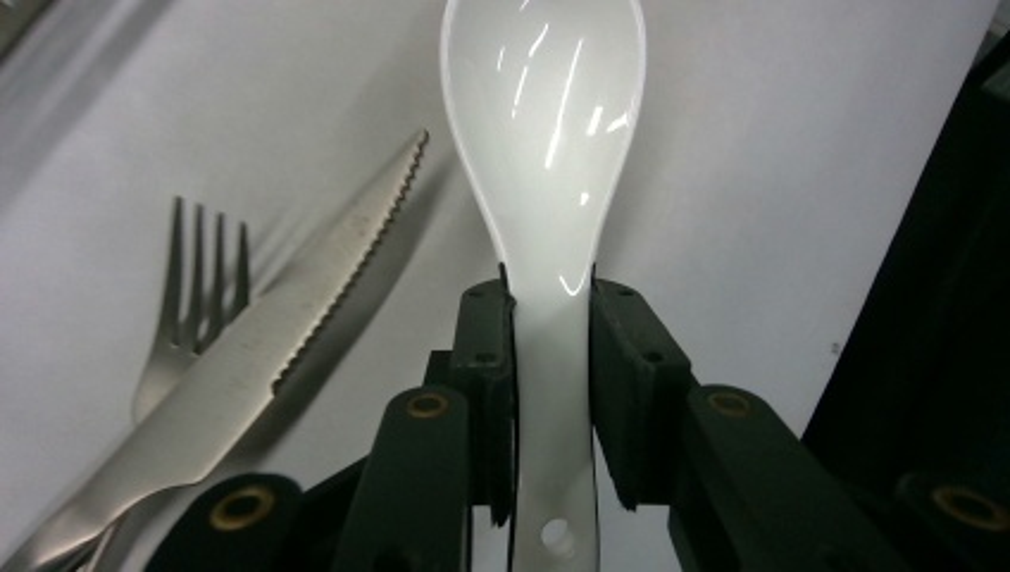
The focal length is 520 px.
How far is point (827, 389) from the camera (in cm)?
13.9
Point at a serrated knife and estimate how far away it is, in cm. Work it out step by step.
Pixel: (177, 446)
Endpoints: (211, 348), (268, 402)
Size in pixels = √((268 - 211)² + (402 - 348)²) = 79 px
Physical size ≈ 1.9 cm
Distance = focal length · physical size / size in pixels = 520 · 1.9 / 79 = 12.5 cm
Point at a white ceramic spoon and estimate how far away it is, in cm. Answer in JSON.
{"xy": [541, 56], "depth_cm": 9.1}
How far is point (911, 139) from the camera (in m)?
0.15
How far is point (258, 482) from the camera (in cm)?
6.0
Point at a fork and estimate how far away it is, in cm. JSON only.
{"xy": [186, 332], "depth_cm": 13.2}
